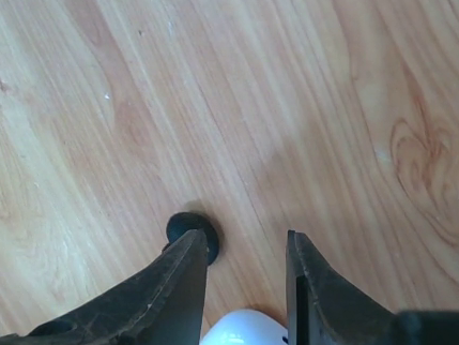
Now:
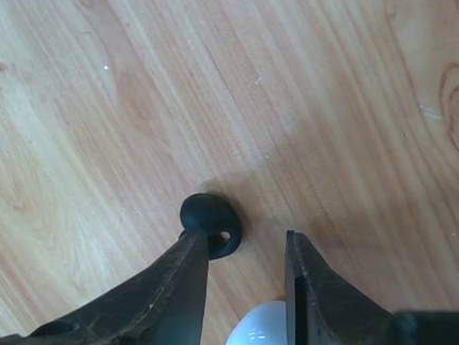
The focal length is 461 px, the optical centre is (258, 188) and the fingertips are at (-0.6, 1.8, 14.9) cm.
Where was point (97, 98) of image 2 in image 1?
[95, 122]
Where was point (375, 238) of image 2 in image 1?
[333, 256]
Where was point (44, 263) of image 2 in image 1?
[23, 270]
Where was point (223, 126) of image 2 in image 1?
[208, 155]
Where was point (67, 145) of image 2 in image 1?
[61, 162]
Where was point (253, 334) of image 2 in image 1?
[224, 338]
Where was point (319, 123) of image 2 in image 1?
[292, 158]
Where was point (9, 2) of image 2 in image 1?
[19, 32]
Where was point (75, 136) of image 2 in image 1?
[70, 154]
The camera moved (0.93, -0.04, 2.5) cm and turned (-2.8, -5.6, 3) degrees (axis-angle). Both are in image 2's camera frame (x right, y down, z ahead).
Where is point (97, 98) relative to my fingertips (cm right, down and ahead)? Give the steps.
Match in image 1: (95, 122)
Lens distortion: small
Without the rotation = (95, 122) rotated by (2.8, 5.6, -3) degrees = (139, 108)
Shift in x = 139 - 97 = 42 px
Pixels from centre = 139 - 258 = -119 px
Depth = (focal length * move right - pixels from centre * move ahead) / shift = (461 * 0.93 - (-119) * 2.5) / 42 = (428.73 - (-297.5)) / 42 = 726.23 / 42 = 17.3 cm
Right of the camera = (x - centre x) * depth / focal length = (97 - 258) * 17.3 / 461 = -6.0 cm
Down from the camera = (y - centre y) * depth / focal length = (98 - 188) * 17.3 / 461 = -3.4 cm
Offset = (right, down, depth) - fingertips = (-6.0, -3.4, 17.3) - (-0.6, 1.8, 14.9) = (-5.4, -5.2, 2.4) cm
Would closing now pinch that exact spot? no
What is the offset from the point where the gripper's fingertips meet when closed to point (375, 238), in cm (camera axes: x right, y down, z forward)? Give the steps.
Match in image 1: (333, 256)
Lens distortion: small
Without the rotation = (333, 256) rotated by (2.8, 5.6, -3) degrees = (383, 229)
Shift in y = 229 - 238 = -9 px, too small to triangulate
Depth ~ 14.3 cm
Right of the camera = (x - centre x) * depth / focal length = (375 - 258) * 14.3 / 461 = 3.6 cm
Down from the camera = (y - centre y) * depth / focal length = (238 - 188) * 14.3 / 461 = 1.6 cm
Offset = (right, down, depth) - fingertips = (3.6, 1.6, 14.3) - (-0.6, 1.8, 14.9) = (4.2, -0.2, -0.6) cm
Would closing now pinch that exact spot? maybe
